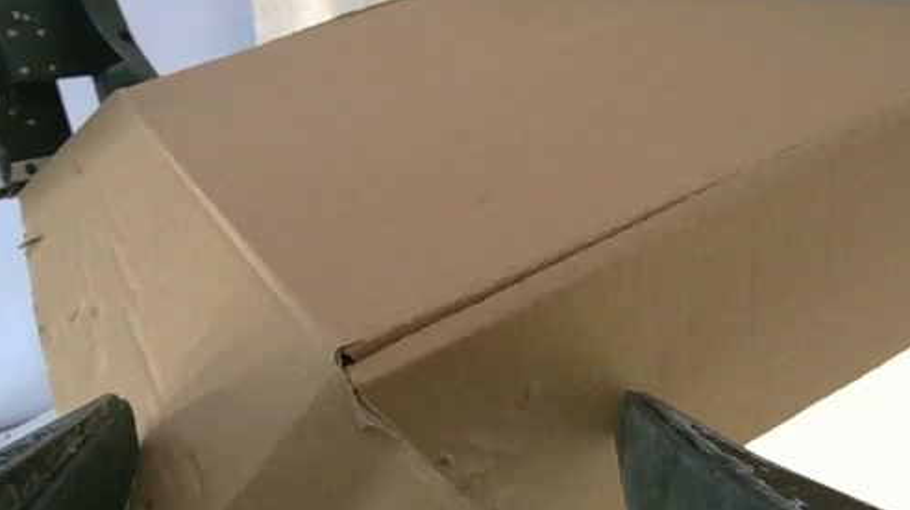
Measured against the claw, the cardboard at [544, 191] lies right.
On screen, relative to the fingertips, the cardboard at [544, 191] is higher.
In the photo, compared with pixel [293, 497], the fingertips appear higher.
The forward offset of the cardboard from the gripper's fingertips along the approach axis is 29 millimetres.
